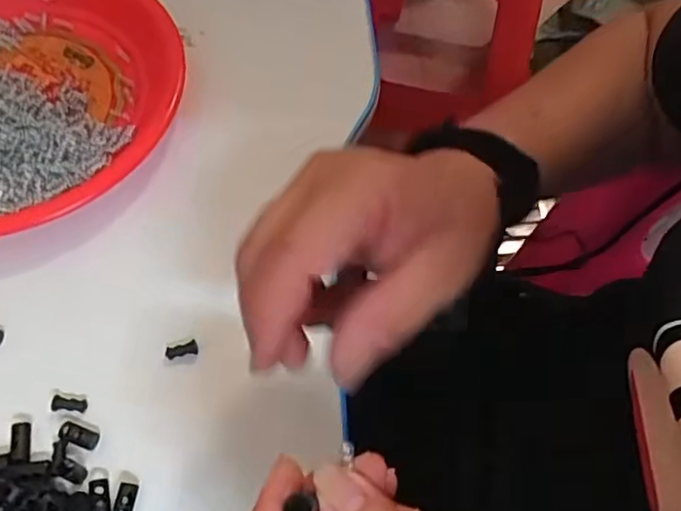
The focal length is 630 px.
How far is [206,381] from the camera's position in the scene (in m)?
0.321

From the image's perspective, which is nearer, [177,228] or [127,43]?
[177,228]

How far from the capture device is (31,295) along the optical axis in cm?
34.5

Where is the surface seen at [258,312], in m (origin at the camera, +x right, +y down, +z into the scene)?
(-0.028, 0.019, 0.214)

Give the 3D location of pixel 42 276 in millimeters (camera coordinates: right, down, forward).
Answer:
(-166, 12, 349)

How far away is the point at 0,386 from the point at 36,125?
163 mm

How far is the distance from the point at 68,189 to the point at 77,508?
6.84 inches

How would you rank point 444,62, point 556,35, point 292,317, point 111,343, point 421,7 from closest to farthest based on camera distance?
point 292,317 < point 111,343 < point 556,35 < point 444,62 < point 421,7

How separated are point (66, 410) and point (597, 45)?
1.185ft

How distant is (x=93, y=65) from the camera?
0.431 m

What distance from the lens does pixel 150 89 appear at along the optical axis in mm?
411

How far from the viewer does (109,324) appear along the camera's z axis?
13.35 inches

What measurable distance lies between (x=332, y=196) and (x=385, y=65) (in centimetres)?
126.4

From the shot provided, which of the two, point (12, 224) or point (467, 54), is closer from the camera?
point (12, 224)

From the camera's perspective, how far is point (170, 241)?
35.2cm

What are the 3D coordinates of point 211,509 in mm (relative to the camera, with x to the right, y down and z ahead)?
(-61, 119, 295)

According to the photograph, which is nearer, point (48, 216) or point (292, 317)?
point (292, 317)

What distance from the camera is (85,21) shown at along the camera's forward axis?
45.0 centimetres

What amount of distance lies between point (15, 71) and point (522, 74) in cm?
111.4

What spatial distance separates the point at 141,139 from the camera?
0.389 metres

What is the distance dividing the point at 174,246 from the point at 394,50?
118.1 cm

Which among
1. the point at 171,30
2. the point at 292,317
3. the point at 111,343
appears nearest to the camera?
the point at 292,317

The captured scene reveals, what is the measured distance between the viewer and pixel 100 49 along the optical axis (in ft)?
1.447
